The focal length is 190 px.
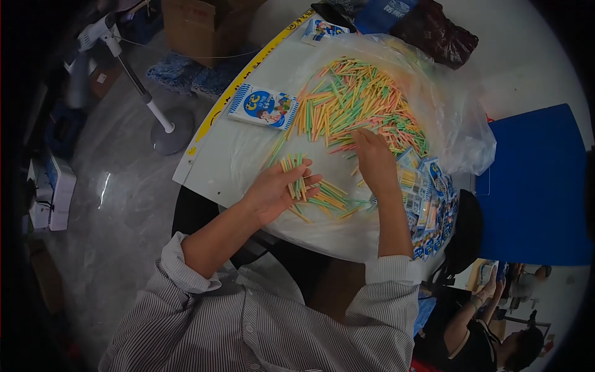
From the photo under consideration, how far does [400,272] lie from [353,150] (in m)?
0.239

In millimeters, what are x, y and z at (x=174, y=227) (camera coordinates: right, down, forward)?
(-363, 90, 408)

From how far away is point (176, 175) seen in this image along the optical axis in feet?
0.834

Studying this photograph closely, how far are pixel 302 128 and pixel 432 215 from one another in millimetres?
343

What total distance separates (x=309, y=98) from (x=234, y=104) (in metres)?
0.145

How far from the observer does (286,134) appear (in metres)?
0.317

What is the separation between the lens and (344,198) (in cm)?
34.8

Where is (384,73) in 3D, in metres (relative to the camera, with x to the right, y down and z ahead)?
(0.191, -0.314, 0.394)

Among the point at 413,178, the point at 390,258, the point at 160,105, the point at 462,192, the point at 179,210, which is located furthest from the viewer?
the point at 160,105

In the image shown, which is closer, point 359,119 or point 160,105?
point 359,119

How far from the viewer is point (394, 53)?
0.280 metres

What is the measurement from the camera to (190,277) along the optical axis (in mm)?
204

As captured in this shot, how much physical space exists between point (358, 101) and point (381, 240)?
29.4cm

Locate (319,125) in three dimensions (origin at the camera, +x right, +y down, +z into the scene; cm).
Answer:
(1.5, -12.7, 33.7)

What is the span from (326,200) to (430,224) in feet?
0.852

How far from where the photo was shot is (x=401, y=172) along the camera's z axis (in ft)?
1.201

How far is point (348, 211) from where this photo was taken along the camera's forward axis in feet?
1.139

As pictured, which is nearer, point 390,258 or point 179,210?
point 390,258

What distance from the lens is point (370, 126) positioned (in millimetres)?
387

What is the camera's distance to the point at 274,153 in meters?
0.309

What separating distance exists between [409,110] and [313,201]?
1.163ft

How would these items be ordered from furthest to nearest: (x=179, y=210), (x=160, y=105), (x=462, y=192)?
1. (x=160, y=105)
2. (x=462, y=192)
3. (x=179, y=210)
